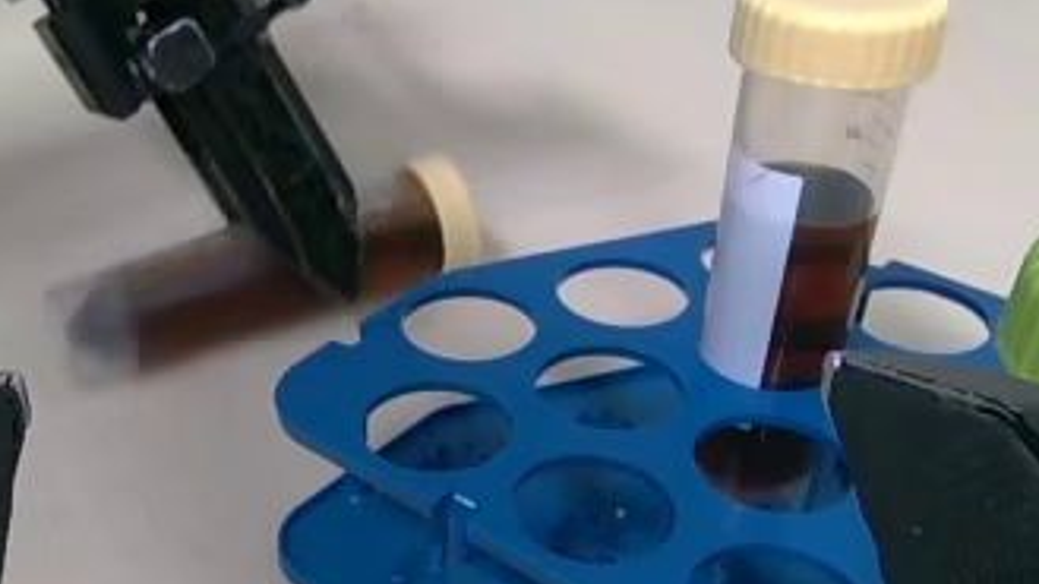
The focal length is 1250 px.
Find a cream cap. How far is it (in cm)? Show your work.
Location: (857, 26)
Edge pixels: (737, 13), (941, 34)
Size in the image = √((941 - 737)² + (34 - 13)²) = 205 px
True size ≈ 3.1 cm
Depth = focal length · true size / size in the image = 1250 · 3.1 / 205 = 18.9 cm
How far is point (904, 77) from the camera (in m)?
0.20
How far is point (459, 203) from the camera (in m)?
0.32
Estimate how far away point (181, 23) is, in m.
0.28
